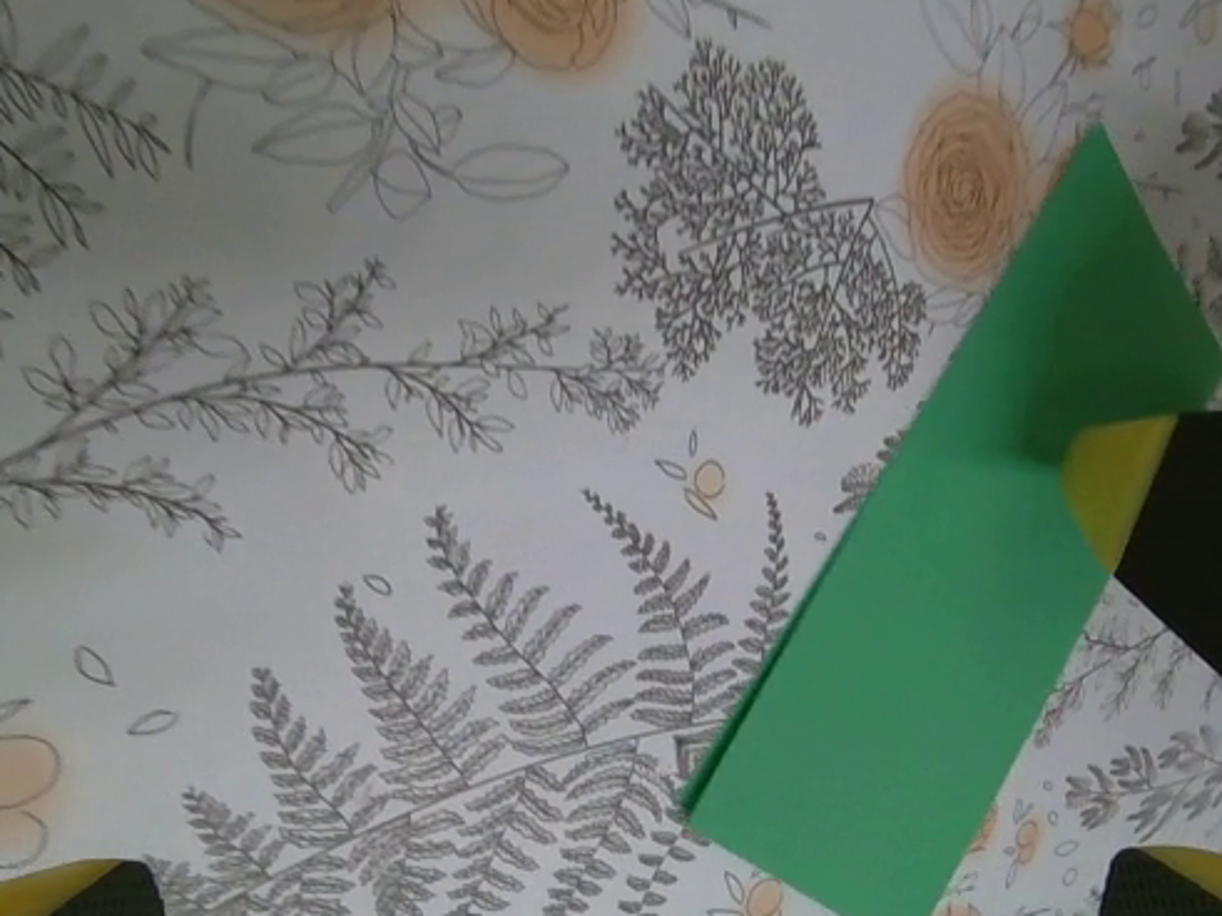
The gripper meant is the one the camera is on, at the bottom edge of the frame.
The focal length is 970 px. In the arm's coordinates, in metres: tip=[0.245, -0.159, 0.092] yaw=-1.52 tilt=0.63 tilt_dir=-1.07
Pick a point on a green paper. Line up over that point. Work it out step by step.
Green paper: at (854, 775)
Spot straight below the gripper: (361, 675)
Error right in the picture ≈ 0.117 m
Error up in the picture ≈ -0.048 m
Picture right, in the arm's axes = (cos(yaw), sin(yaw)) = (cos(-1.52), sin(-1.52)) = (0.051, -0.999)
Picture up, in the arm's axes = (-sin(yaw), cos(yaw)) = (0.999, 0.051)
Move = error right · picture right + error up · picture up = 0.117 · (0.051, -0.999) + (-0.048) · (0.999, 0.051) = (-0.042, -0.119) m
Goal = tip + move = (0.245, -0.159) + (-0.042, -0.119) = (0.203, -0.278) m
Length of the move = √((-0.042)² + (-0.119)²) = 0.126 m
Already lined up (within 0.02 m)? 0.126 ≥ 0.02, so no
